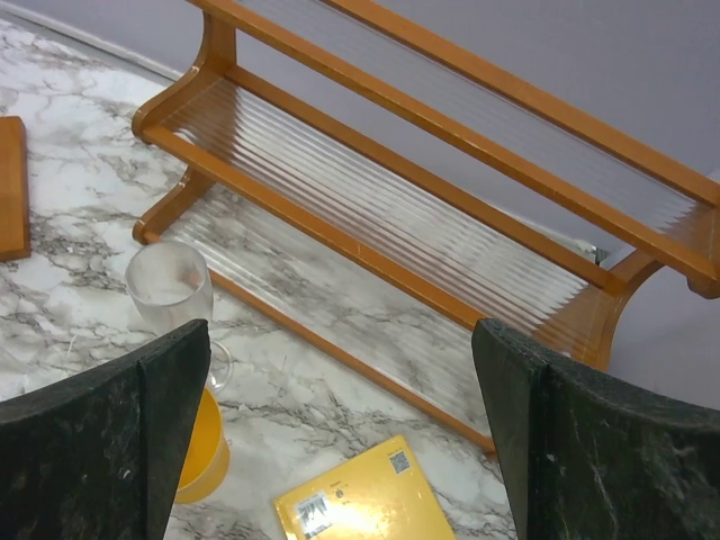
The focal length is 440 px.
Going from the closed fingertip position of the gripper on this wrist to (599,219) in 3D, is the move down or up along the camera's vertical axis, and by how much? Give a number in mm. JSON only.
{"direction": "up", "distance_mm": 54}

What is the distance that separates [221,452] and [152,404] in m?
0.24

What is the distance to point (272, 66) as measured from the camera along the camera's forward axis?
64.4 cm

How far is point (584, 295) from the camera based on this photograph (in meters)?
0.48

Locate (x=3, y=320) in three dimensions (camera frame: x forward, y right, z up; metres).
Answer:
(0.463, -0.379, -0.051)

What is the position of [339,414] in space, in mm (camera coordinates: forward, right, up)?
(486, -25, -156)

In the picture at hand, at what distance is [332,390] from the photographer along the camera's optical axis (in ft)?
1.64

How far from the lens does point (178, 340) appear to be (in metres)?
0.12

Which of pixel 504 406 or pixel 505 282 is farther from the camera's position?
pixel 505 282

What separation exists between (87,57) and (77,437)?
79.6 cm

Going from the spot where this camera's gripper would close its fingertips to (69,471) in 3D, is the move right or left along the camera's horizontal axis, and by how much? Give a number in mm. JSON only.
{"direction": "left", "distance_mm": 44}

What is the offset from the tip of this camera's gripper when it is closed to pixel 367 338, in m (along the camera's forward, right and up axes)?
(0.389, 0.013, -0.062)

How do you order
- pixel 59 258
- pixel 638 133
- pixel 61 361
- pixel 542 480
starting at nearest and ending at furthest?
1. pixel 542 480
2. pixel 61 361
3. pixel 59 258
4. pixel 638 133

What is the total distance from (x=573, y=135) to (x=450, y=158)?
1.005ft

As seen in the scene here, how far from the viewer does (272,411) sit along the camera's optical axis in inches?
18.67

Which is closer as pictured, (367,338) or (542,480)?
(542,480)

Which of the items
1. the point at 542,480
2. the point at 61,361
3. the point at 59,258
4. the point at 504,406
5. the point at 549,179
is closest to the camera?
the point at 542,480

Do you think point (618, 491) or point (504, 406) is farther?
point (504, 406)

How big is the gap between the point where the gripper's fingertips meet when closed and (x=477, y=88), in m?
0.30

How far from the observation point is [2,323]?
46.2cm

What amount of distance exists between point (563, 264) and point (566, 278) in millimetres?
36

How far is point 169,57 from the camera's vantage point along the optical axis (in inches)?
27.36

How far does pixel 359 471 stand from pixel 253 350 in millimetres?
175

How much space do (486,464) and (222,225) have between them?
0.43 metres

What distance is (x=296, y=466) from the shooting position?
452 millimetres

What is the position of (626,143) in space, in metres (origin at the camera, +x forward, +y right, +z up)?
(0.347, 0.209, 0.102)

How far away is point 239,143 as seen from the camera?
0.56 meters
